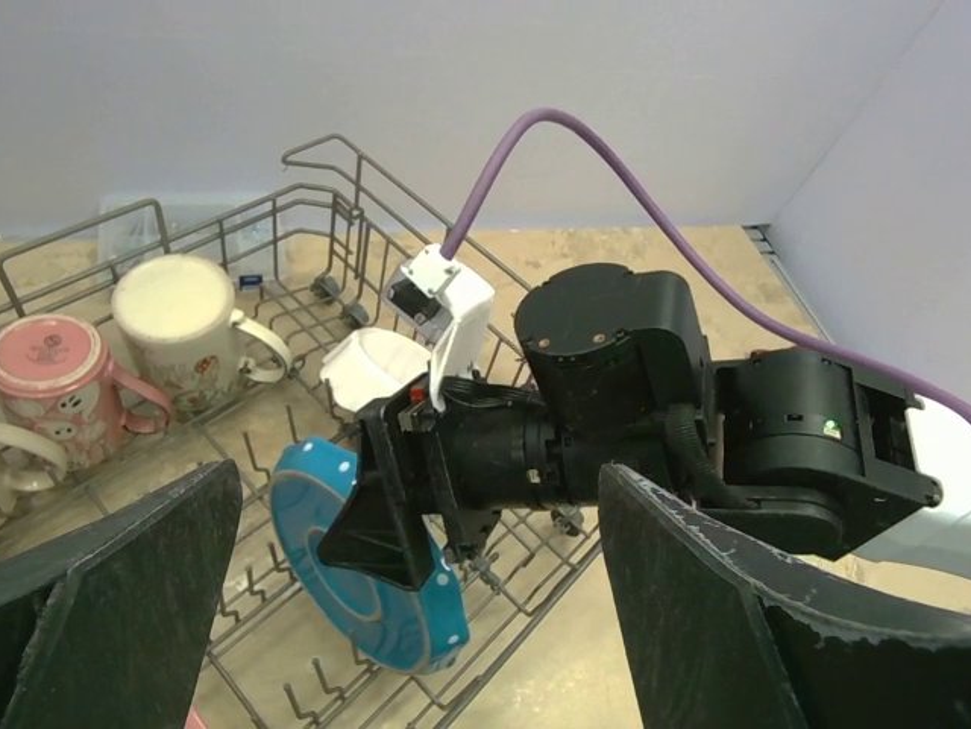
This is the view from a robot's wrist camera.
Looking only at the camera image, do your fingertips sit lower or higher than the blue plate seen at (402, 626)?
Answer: higher
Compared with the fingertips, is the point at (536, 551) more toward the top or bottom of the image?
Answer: bottom
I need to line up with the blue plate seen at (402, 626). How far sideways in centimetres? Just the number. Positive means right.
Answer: -2.5
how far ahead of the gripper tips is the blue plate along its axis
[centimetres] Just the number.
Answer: 8.4
